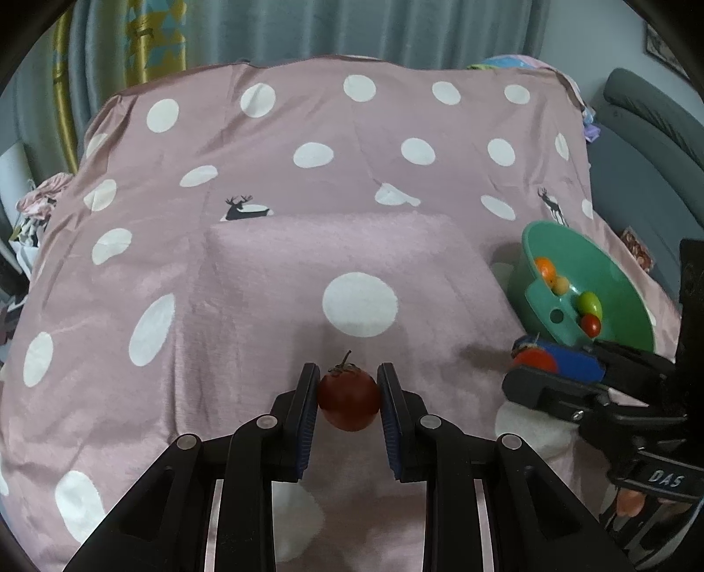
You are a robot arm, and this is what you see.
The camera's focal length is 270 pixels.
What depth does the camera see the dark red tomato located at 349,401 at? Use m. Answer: 0.10 metres
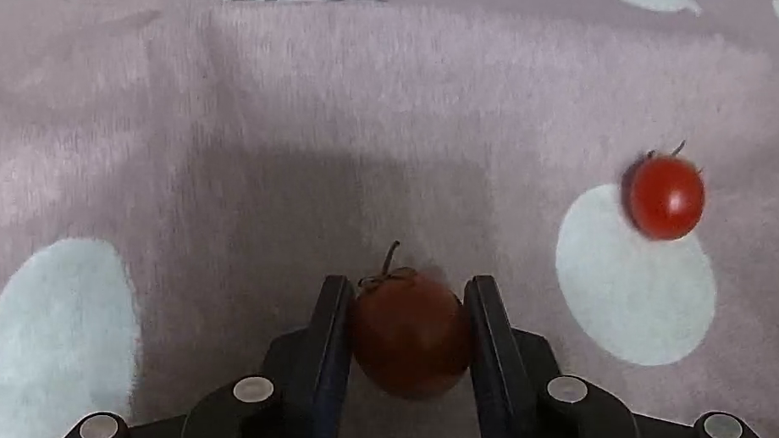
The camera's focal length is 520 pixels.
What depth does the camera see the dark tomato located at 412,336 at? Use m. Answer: 0.10 metres
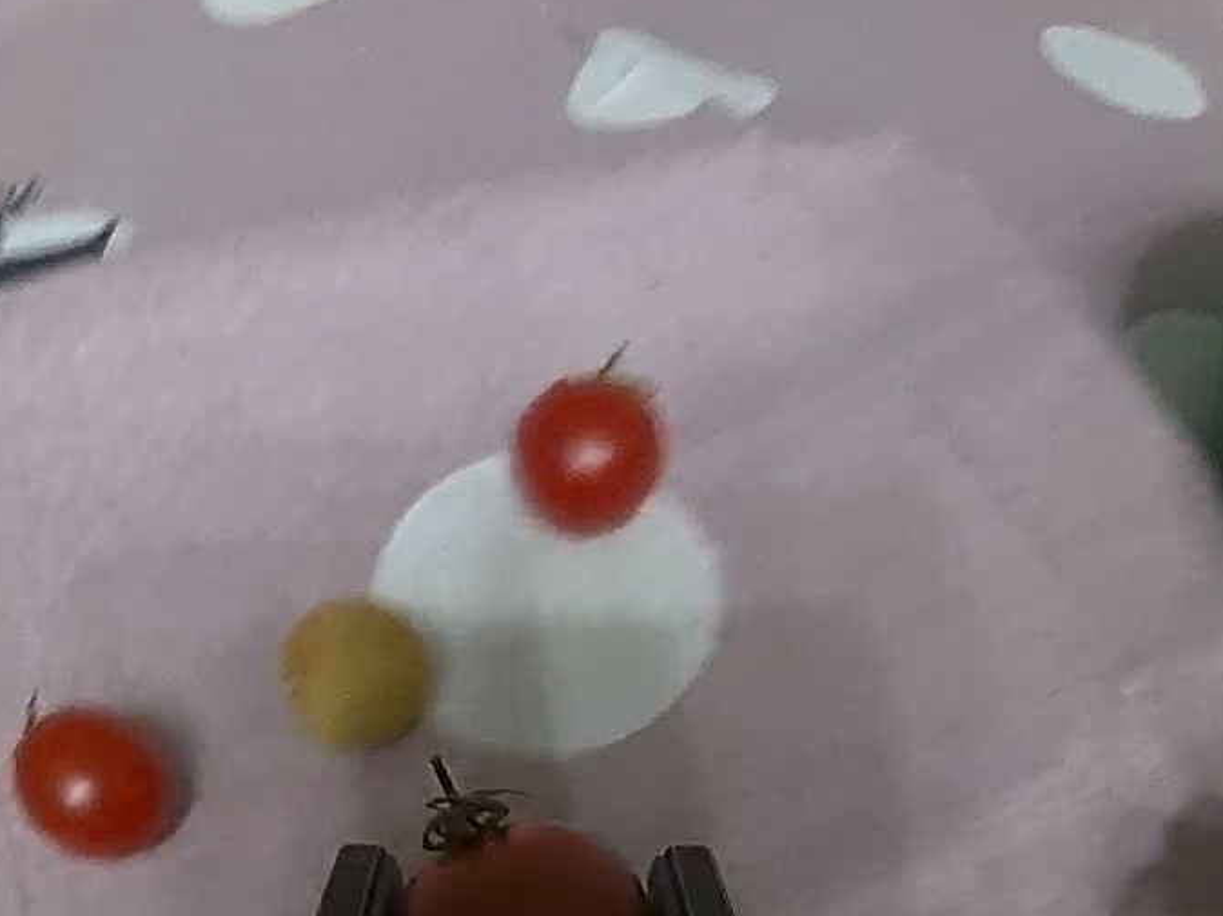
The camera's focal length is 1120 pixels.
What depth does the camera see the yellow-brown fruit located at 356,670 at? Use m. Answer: 0.19 metres
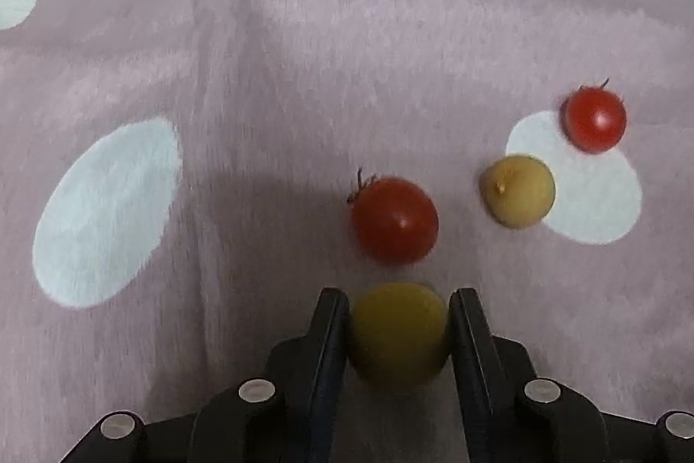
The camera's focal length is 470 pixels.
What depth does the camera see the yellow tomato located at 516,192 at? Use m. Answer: 0.16 metres
